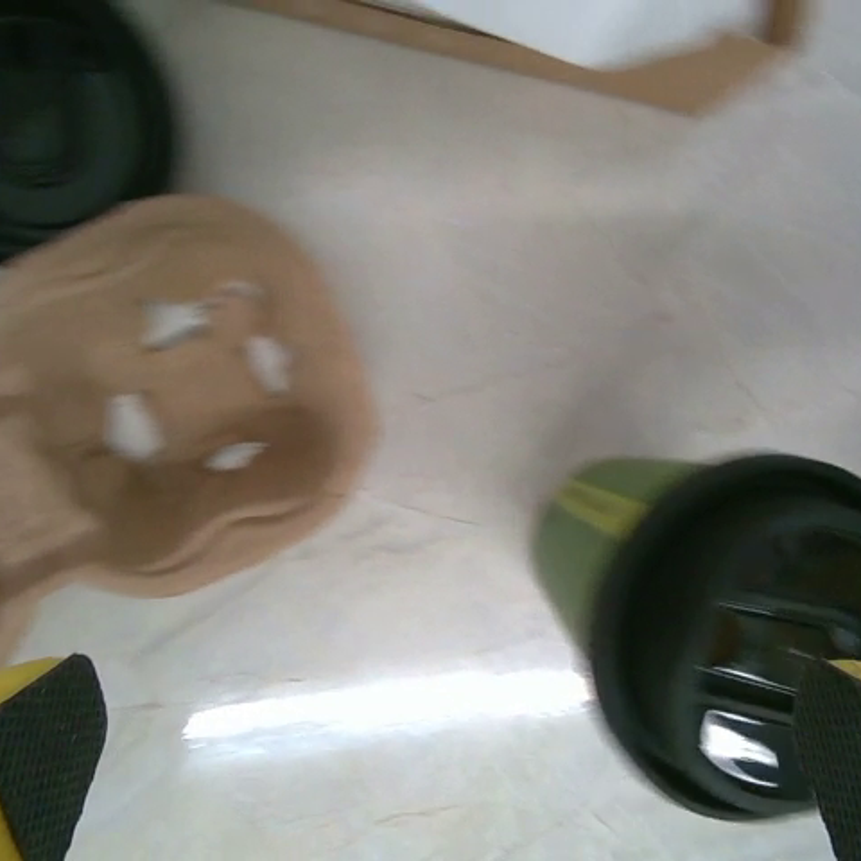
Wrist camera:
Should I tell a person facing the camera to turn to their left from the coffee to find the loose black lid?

no

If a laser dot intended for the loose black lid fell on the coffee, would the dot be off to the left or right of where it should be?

right

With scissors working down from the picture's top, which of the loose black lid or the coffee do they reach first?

the loose black lid

